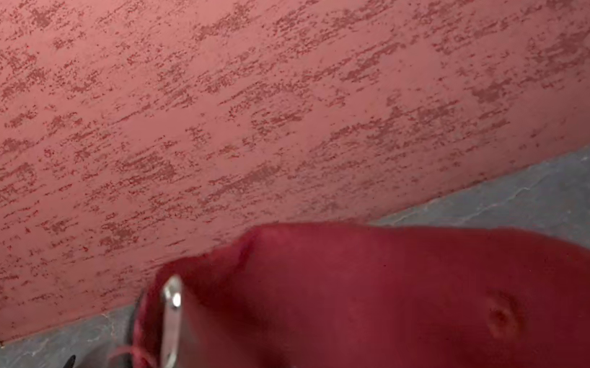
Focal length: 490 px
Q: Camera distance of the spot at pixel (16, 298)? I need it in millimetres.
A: Roughly 819 millimetres
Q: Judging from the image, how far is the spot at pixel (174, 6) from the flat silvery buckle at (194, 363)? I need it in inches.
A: Roughly 19.0 inches
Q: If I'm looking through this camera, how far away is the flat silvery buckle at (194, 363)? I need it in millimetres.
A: Roughly 84 millimetres
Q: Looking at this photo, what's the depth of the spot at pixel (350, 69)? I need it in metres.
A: Roughly 0.568 metres
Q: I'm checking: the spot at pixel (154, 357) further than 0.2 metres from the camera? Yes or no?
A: No
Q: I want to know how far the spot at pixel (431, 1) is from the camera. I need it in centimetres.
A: Roughly 52.8 centimetres
